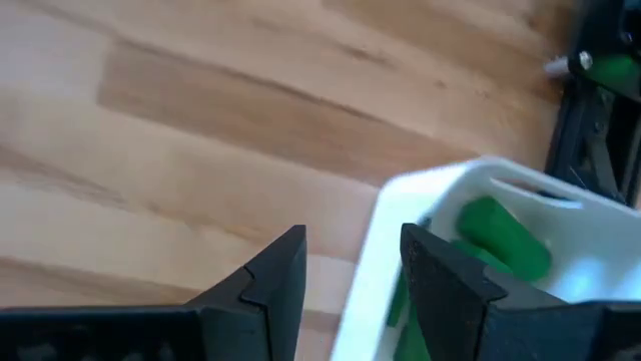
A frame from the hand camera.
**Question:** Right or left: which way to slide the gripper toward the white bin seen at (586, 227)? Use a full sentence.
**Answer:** Measured against the claw, the white bin lies right.

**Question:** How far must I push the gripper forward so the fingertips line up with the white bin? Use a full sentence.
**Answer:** Measured along the approach axis, the fingertips are short of the white bin by 83 mm.

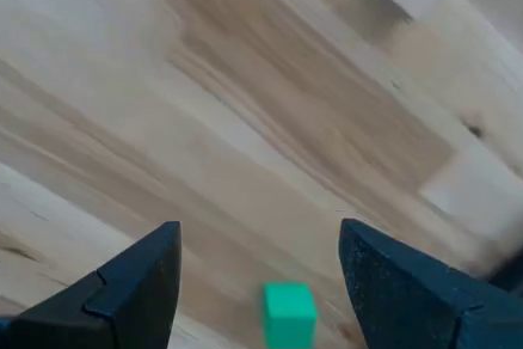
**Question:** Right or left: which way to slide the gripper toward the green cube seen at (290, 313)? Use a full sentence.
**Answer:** Measured against the claw, the green cube seen at (290, 313) lies right.

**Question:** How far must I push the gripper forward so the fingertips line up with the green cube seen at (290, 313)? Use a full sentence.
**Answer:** Measured along the approach axis, the fingertips are short of the green cube seen at (290, 313) by 101 mm.

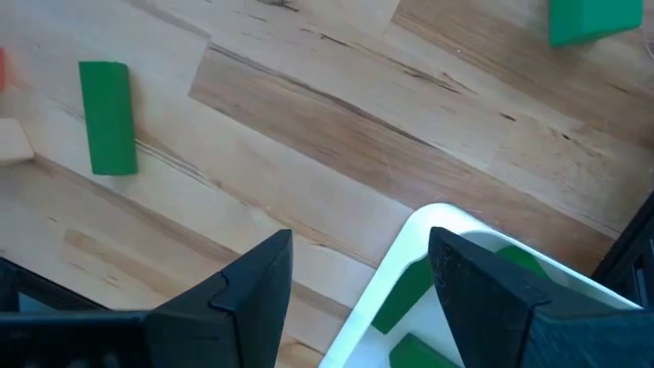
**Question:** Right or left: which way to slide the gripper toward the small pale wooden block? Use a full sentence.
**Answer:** Measured against the claw, the small pale wooden block lies left.

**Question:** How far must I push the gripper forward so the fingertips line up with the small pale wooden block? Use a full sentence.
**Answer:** Measured along the approach axis, the fingertips are short of the small pale wooden block by 130 mm.

